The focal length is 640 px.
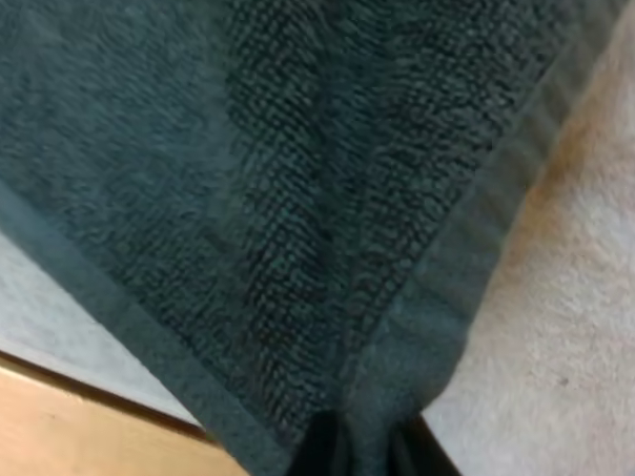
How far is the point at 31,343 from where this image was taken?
0.734ft

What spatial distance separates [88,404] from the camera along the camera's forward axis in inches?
9.44

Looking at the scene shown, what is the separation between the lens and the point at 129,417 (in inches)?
9.63

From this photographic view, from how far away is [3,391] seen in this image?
23.4 centimetres

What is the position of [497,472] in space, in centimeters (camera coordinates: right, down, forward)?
(8.0, 10.4, 28.4)

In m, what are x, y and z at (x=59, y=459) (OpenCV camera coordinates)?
(-0.100, 0.086, 0.251)

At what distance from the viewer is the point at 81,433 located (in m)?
0.246

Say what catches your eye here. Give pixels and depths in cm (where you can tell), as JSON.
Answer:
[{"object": "mat", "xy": [576, 303]}, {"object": "wooden table", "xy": [50, 429], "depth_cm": 24.3}, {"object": "towel", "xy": [251, 144]}]

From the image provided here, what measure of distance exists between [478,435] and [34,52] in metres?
0.220

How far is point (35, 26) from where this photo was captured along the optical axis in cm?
17.4

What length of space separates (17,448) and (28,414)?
18mm

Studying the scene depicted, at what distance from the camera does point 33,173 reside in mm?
181

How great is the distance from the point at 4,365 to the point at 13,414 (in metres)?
0.023

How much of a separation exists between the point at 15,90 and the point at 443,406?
0.631ft

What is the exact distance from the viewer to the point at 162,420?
24.6 cm
